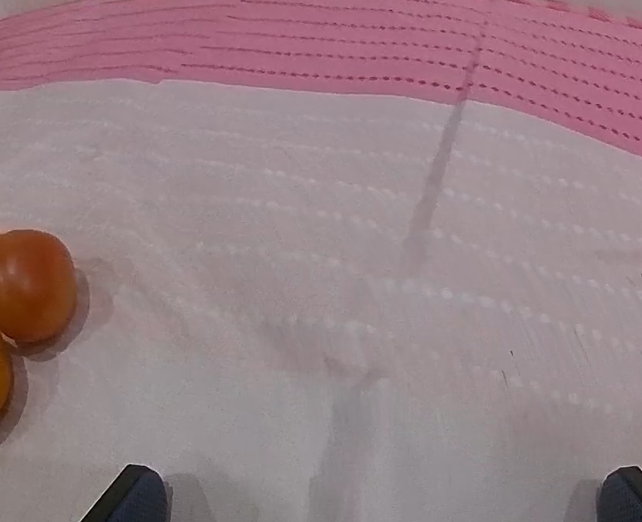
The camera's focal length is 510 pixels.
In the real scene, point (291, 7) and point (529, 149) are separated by seven inches, point to point.
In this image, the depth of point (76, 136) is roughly nine inches.
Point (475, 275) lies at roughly six inches from the camera.
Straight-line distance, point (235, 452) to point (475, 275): three inches.
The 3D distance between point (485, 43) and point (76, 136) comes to eight inches.
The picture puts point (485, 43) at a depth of nine inches.
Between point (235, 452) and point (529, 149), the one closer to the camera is point (235, 452).
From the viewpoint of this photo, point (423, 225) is six inches away.
